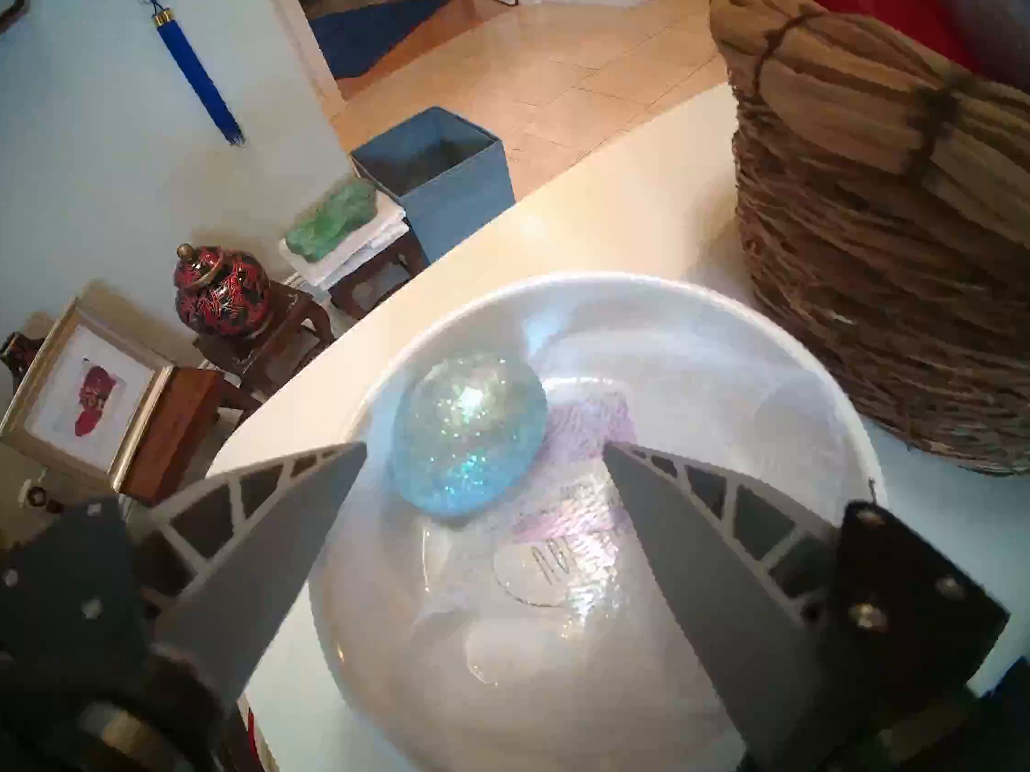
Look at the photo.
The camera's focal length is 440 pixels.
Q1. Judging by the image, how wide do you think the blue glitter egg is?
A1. ~4.4 centimetres

